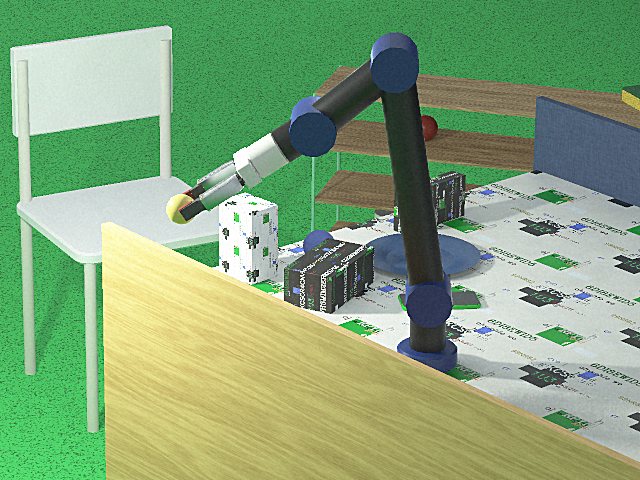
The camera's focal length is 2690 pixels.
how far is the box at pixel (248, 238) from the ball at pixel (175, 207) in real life 1.5 ft.
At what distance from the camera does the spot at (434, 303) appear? 16.1 ft.
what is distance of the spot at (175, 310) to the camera 16.8 ft.
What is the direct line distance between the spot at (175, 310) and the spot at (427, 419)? 2.3 ft.
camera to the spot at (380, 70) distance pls 15.6 ft.
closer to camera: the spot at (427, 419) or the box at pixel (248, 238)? The spot at (427, 419).
